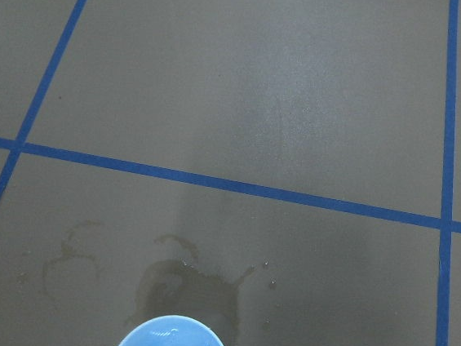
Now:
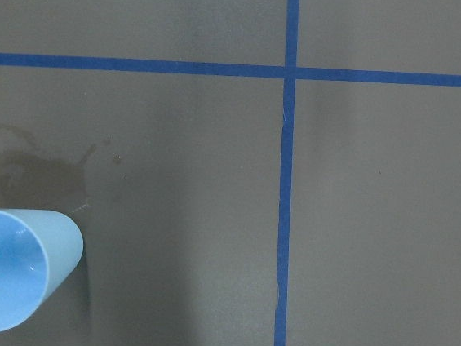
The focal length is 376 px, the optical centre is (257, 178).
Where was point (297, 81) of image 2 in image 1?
[453, 234]
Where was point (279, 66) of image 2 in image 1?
[435, 217]
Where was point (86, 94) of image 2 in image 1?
[253, 218]
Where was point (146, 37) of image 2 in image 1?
[314, 177]
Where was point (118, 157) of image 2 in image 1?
[273, 283]
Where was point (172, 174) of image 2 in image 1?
[324, 309]
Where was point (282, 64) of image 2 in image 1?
[438, 215]
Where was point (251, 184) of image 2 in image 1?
[405, 333]
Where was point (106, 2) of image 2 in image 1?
[283, 144]
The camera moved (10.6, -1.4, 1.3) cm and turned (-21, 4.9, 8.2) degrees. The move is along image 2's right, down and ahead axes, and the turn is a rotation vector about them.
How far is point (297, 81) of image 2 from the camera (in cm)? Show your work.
Same point in image 1: (453, 234)
Lens distortion: small
With the camera's turn undone = (453, 234) rotated by (21, -4.9, -8.2) degrees = (414, 69)
Disparity in x = 414 - 297 = 117 px
Pixels from centre = 414 - 257 = 157 px
Depth = (focal length · move right - pixels from centre · move ahead) / disparity = (376 · 10.6 - 157 · 1.3) / 117 = (3985.6 - 204.1) / 117 = 3781.5 / 117 = 32.3 cm
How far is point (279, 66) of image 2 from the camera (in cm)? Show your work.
Same point in image 1: (435, 217)
Lens distortion: small
With the camera's turn undone = (435, 217) rotated by (21, -4.9, -8.2) degrees = (397, 54)
Disparity in x = 397 - 279 = 118 px
Pixels from centre = 397 - 257 = 140 px
Depth = (focal length · move right - pixels from centre · move ahead) / disparity = (376 · 10.6 - 140 · 1.3) / 118 = (3985.6 - 182) / 118 = 3803.6 / 118 = 32.2 cm
